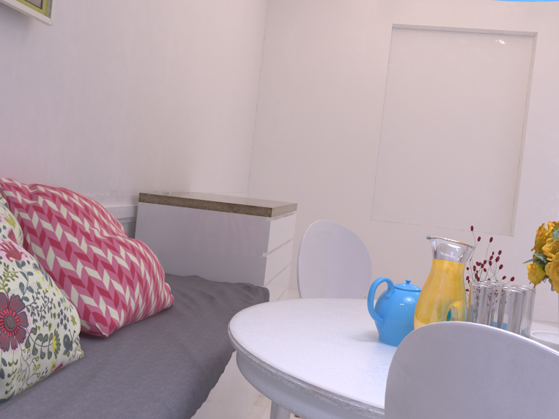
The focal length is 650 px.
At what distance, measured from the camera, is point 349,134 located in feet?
19.5

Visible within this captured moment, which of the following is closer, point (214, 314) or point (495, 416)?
point (495, 416)

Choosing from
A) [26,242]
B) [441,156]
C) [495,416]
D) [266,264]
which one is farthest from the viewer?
[441,156]

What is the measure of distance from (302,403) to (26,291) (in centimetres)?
61

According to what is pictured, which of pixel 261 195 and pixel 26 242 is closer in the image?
pixel 26 242

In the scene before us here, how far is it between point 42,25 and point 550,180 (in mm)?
4770

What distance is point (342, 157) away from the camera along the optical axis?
596 cm

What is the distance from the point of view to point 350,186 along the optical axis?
5953 mm

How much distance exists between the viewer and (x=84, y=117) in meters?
2.53

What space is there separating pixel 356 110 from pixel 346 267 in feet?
11.9

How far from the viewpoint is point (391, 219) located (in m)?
6.05

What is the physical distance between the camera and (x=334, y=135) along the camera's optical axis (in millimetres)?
5961

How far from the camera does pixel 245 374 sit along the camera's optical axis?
4.49 ft

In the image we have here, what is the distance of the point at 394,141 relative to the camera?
6.02m

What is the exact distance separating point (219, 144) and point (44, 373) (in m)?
3.50

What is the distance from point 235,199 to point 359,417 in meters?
2.51

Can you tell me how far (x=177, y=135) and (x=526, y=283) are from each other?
356 cm

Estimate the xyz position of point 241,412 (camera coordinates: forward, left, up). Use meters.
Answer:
(2.50, 0.15, -0.78)

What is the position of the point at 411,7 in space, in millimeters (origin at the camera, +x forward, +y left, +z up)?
(5830, -1176, 1804)

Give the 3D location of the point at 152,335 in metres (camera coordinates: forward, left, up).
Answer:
(1.90, 0.37, -0.37)

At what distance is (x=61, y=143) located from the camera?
237 centimetres

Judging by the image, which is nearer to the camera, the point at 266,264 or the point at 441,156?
the point at 266,264

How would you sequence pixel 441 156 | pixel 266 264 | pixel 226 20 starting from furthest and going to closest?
pixel 441 156 → pixel 226 20 → pixel 266 264
